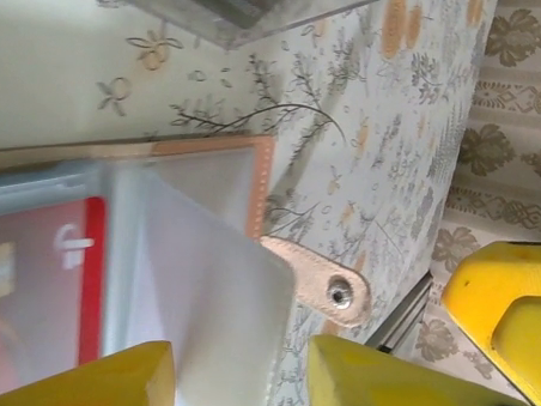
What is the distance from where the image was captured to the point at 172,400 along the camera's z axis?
91 mm

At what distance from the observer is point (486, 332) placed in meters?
0.15

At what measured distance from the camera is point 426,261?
23.86 inches

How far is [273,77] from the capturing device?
0.571 ft

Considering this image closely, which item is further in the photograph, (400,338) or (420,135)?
(400,338)

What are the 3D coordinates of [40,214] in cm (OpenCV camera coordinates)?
(-4.5, 0.2, 8.7)

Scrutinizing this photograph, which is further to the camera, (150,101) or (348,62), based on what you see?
(348,62)

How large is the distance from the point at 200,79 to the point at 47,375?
89 mm

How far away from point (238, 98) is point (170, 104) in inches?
1.34

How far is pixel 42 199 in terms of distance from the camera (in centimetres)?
8.7

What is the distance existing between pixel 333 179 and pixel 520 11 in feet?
1.54

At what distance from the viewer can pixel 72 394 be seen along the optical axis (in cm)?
6.9

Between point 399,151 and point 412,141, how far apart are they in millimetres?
31

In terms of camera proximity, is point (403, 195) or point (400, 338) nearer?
point (403, 195)

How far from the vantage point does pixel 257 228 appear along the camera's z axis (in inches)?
7.06

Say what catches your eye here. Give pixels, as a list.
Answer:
- clear inner sleeve [199,273]

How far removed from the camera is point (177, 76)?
5.09 inches

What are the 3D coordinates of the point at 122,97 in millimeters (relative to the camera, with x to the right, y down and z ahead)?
(-37, -27, 114)
